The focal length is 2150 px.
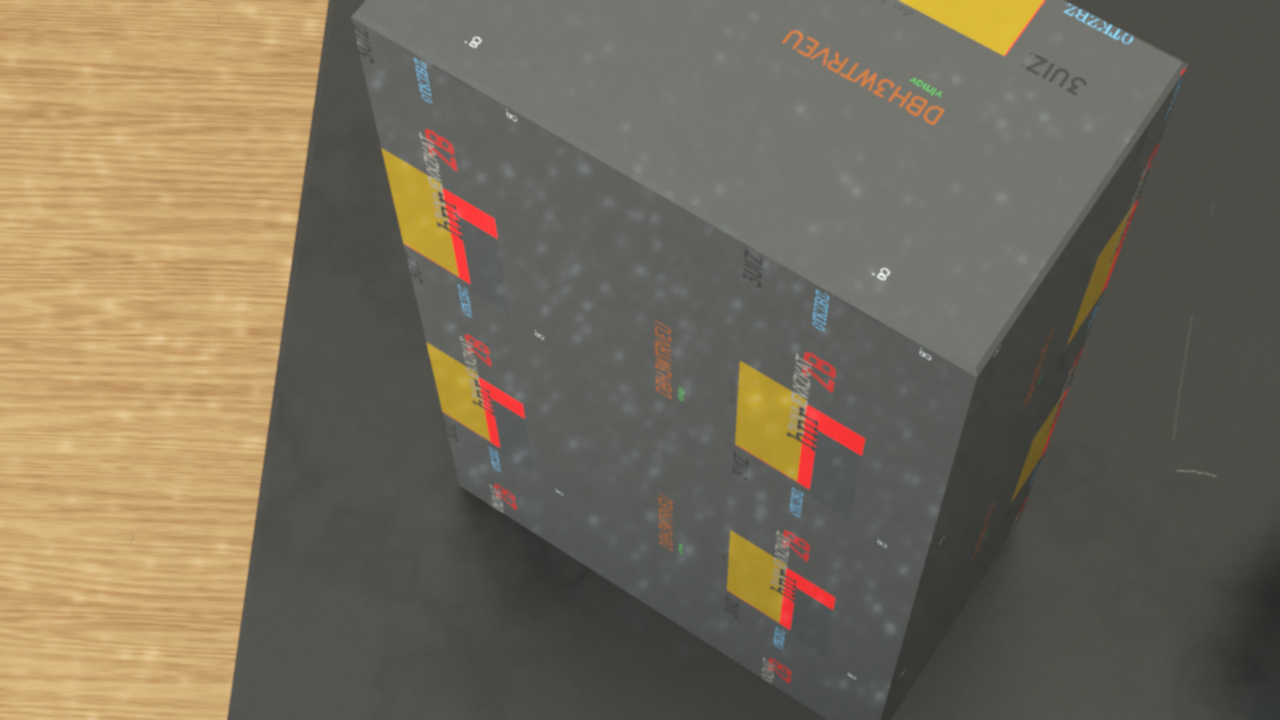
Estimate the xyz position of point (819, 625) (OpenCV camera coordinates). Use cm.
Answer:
(3.3, 4.9, 39.8)

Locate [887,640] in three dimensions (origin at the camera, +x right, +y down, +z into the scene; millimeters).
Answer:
(44, 50, 383)

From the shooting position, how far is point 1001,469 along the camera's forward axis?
372 millimetres

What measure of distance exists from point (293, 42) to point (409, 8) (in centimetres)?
123.2

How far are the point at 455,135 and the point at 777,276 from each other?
5.8 cm

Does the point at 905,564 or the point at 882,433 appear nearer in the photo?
the point at 882,433

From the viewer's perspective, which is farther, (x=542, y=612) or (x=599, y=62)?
(x=542, y=612)

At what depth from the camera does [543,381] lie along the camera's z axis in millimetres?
383

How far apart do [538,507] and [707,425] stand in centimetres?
9.8

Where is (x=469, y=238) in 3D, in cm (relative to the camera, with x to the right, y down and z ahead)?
(-2.8, -2.0, 35.1)

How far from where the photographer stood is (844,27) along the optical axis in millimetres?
308

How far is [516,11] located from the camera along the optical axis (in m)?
0.310

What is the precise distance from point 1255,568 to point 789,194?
0.204 metres

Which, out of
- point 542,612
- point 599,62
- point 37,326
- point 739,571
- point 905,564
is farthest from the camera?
point 37,326

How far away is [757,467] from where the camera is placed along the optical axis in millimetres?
355

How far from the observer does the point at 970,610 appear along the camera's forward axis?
45.1 cm

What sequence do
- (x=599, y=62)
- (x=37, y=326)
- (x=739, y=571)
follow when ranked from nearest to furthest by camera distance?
(x=599, y=62), (x=739, y=571), (x=37, y=326)

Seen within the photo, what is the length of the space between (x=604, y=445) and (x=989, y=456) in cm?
7.7

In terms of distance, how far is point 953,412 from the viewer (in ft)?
0.971

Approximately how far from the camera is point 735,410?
0.341 meters

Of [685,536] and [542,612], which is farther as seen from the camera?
[542,612]

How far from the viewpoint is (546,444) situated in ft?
1.342

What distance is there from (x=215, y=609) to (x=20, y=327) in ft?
0.804
